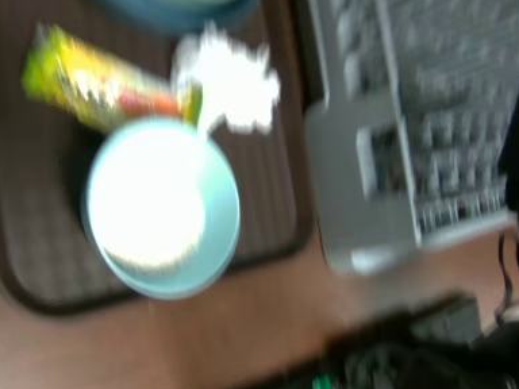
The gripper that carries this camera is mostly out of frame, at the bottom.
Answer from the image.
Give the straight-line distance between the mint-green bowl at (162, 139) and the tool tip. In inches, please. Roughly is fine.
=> 10 inches
